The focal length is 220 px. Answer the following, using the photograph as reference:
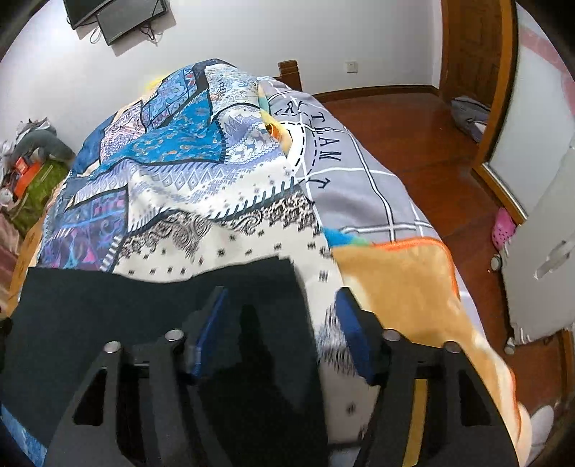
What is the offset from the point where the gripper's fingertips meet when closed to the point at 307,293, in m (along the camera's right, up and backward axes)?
(0.017, 0.000, -0.016)

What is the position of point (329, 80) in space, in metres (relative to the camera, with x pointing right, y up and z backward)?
(0.345, 1.120, -1.258)

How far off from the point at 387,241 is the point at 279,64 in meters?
0.791

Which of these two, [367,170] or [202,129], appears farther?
[202,129]

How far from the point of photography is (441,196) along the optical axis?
2.520 feet

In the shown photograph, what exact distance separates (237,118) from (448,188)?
3.175 feet

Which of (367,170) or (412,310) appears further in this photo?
(367,170)

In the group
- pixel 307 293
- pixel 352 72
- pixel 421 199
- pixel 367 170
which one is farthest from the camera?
pixel 352 72

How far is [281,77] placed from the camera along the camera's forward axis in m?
0.660

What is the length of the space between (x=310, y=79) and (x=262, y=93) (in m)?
1.258

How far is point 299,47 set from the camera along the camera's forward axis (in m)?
1.025

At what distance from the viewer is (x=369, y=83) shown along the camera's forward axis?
51.68 inches

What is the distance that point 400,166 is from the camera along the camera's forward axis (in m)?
0.901

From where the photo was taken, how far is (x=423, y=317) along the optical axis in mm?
129

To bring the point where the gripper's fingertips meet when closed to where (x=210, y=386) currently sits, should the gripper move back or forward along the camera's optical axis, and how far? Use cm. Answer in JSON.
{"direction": "back", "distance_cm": 3.4}

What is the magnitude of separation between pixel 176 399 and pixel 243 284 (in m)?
0.100

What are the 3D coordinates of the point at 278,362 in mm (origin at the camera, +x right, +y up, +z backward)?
(-1, -73, -117)

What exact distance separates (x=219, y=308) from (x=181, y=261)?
118mm

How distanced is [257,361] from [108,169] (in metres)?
0.336

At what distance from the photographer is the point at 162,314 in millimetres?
142

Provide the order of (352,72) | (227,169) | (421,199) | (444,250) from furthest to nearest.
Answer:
(352,72), (421,199), (227,169), (444,250)

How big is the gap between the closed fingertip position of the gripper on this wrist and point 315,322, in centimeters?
2.8

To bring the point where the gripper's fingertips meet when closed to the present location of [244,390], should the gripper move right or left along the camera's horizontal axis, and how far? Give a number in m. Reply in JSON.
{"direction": "left", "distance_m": 0.020}

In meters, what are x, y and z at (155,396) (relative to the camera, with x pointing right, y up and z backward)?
(-0.035, -0.045, -0.043)

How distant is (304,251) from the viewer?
162mm

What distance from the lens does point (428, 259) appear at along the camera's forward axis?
166 millimetres

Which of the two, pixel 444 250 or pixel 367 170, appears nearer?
pixel 444 250
